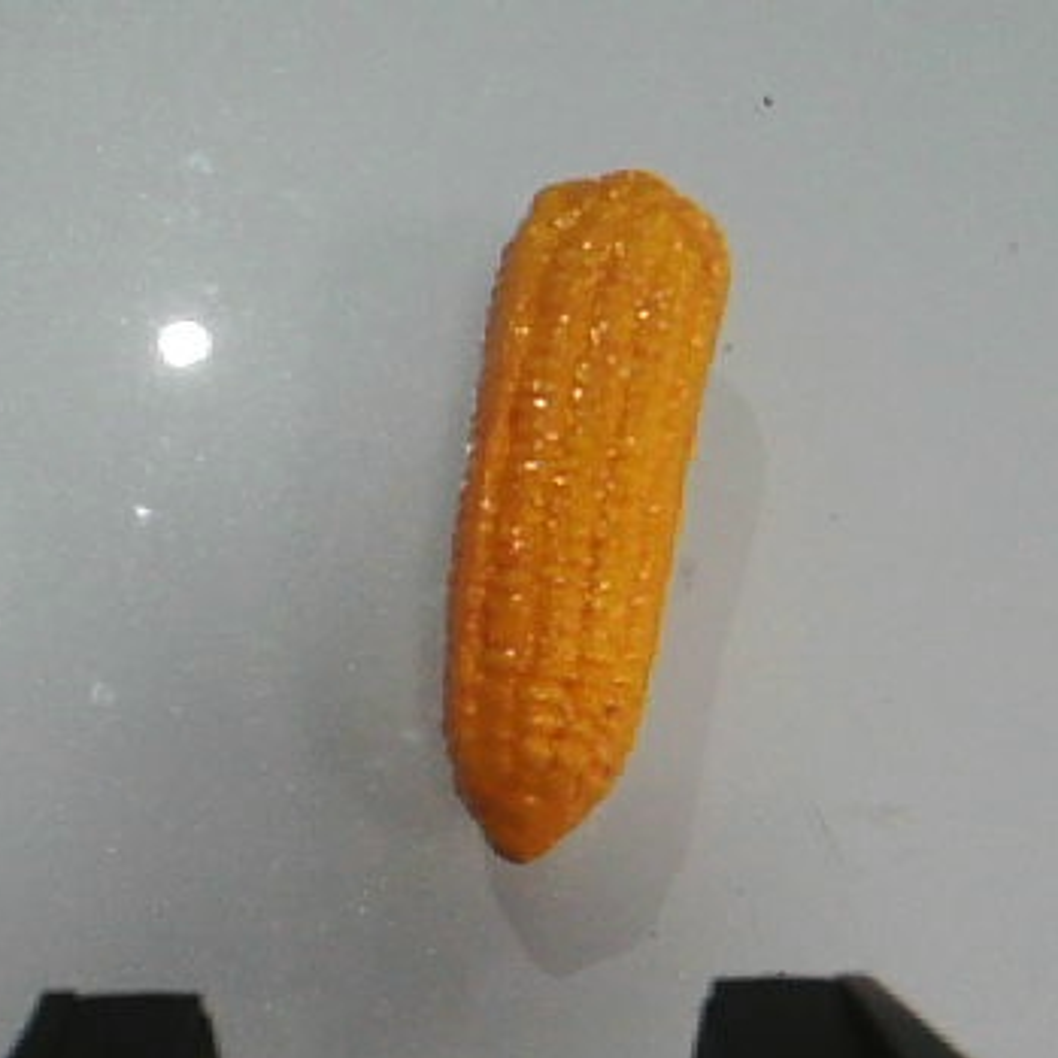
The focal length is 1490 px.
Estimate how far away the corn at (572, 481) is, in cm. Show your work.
Physical size ~ 13.4 cm
Opposite edges: (500, 853), (633, 175)
Size in pixels = sqrt((633 - 500)**2 + (853 - 175)**2) = 691 px
Depth = focal length * physical size / size in pixels = 1490 * 13.4 / 691 = 28.9 cm
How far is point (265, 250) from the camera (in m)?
0.339
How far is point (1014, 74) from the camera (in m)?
0.344
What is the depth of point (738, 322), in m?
0.328
